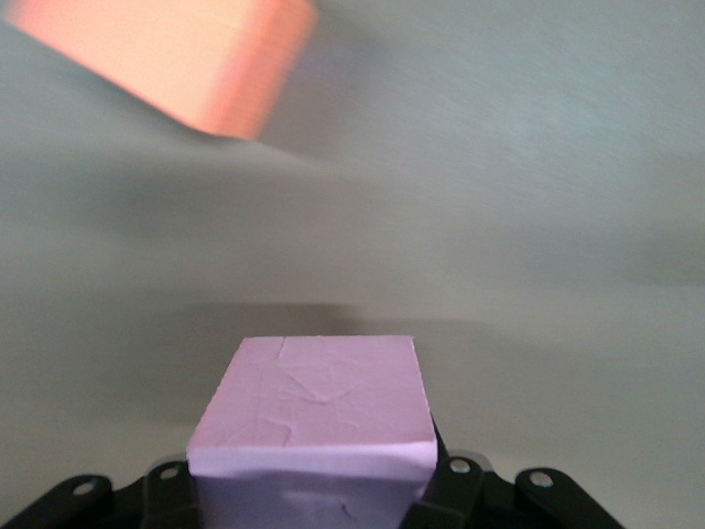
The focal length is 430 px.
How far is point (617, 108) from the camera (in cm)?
18.7
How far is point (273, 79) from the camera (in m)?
0.176
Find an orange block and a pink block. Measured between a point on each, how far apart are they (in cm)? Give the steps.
Orange block: at (212, 61), depth ≈ 13.0 cm
Pink block: at (314, 435), depth ≈ 11.0 cm
Gap in the image plane ≈ 11.2 cm
Depth gap = 13.0 − 11.0 = 2.0 cm
Total distance = √(gap in the image plane² + depth gap²) = √(11.2² + 2.0²) = 11.4 cm
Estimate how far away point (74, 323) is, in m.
0.213
